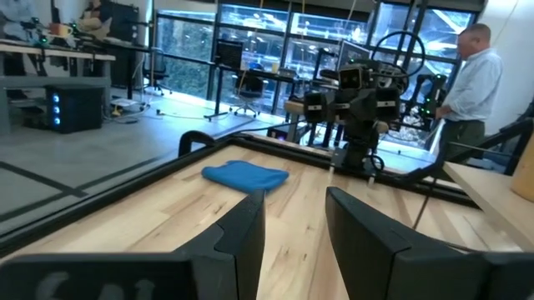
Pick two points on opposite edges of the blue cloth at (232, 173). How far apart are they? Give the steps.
Physical size ≈ 16.4 cm
Edges: (205, 167), (280, 185)
Size in pixels = √((280 − 205)² + (185 − 167)²) = 77 px
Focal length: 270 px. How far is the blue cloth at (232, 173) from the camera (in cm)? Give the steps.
Depth = focal length × physical size ÷ size in pixels = 270 × 16.4 ÷ 77 = 57.5 cm
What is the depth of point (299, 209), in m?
0.515
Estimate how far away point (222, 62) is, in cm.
411.1
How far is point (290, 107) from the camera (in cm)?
209.4
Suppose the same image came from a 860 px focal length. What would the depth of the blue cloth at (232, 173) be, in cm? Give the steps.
Depth = focal length × physical size ÷ size in pixels = 860 × 16.4 ÷ 77 = 183.2 cm
